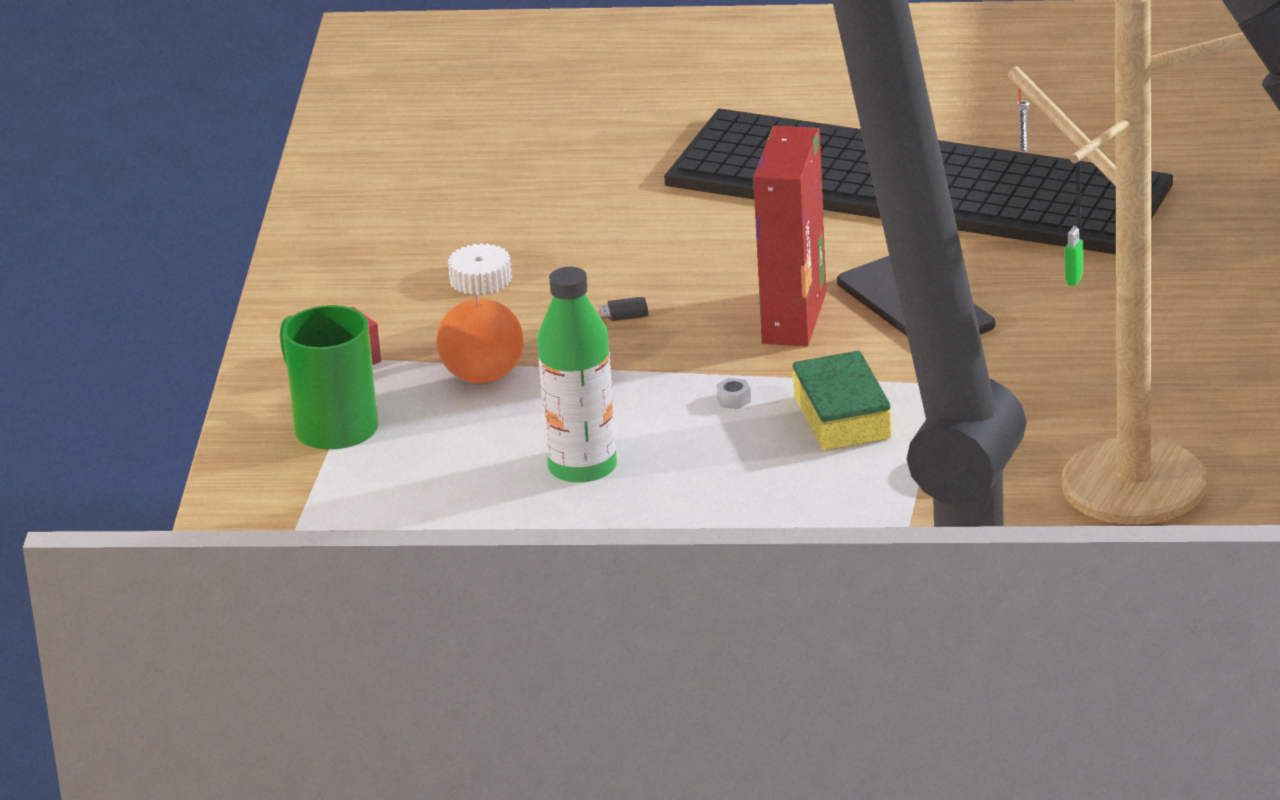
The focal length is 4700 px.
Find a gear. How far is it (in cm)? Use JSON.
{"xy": [479, 269], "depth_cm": 406.8}
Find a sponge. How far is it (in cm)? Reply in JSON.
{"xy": [842, 400], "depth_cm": 382.6}
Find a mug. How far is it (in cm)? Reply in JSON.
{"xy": [330, 376], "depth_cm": 383.4}
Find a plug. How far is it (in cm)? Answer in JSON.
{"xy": [624, 309], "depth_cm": 401.5}
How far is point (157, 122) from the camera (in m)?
5.920
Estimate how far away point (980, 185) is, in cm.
414.8
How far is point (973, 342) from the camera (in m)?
3.498
